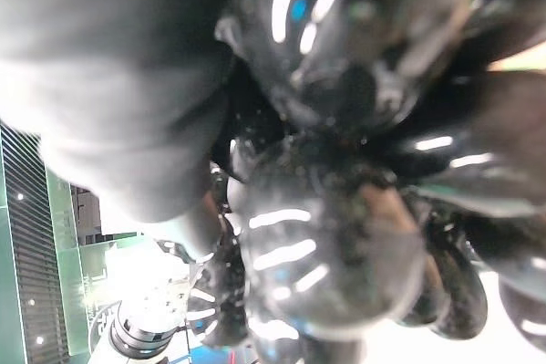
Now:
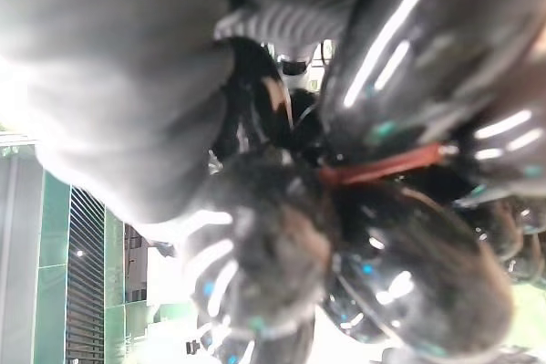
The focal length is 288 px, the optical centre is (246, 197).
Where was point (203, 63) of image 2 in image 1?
on the gripper
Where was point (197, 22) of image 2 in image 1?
on the gripper
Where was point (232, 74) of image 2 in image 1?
on the gripper
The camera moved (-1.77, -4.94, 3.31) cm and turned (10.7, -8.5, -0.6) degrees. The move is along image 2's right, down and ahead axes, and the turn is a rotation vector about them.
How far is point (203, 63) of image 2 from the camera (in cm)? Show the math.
In image 1: it moves with the camera, so can't triangulate
Estimated depth ≈ 5.0 cm
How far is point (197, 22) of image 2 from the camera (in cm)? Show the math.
In image 1: it moves with the camera, so can't triangulate
Estimated depth ≈ 4.7 cm
